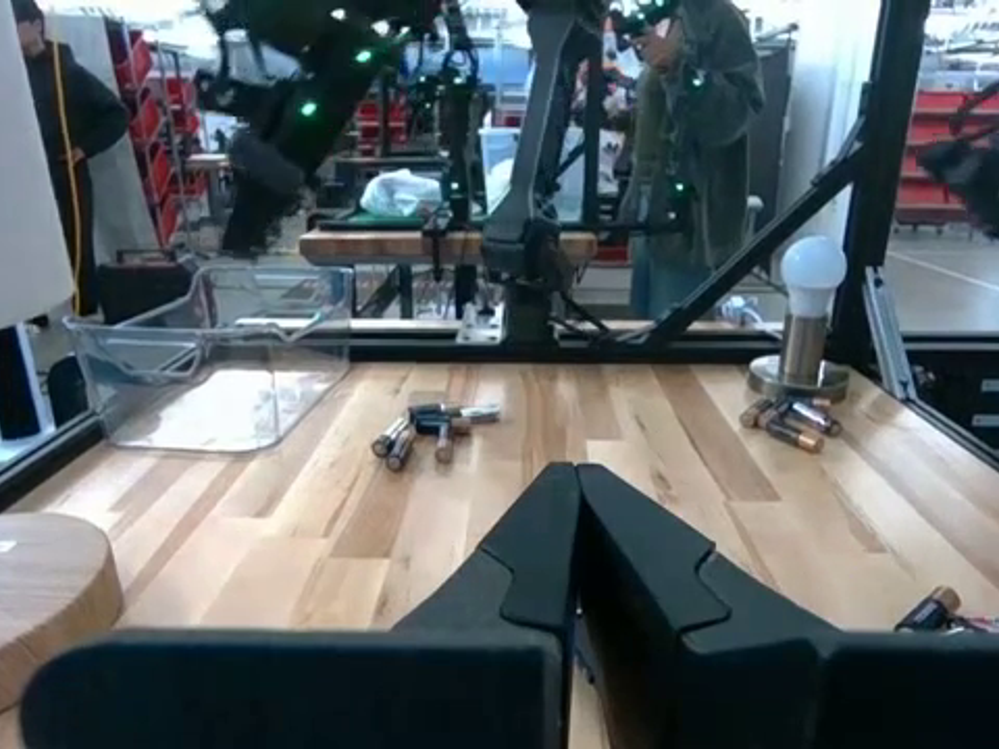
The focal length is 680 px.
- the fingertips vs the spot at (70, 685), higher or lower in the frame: higher
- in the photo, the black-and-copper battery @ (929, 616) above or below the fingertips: below
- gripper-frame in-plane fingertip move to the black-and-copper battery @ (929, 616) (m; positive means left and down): [-0.203, 0.180]
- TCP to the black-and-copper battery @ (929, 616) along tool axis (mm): 190
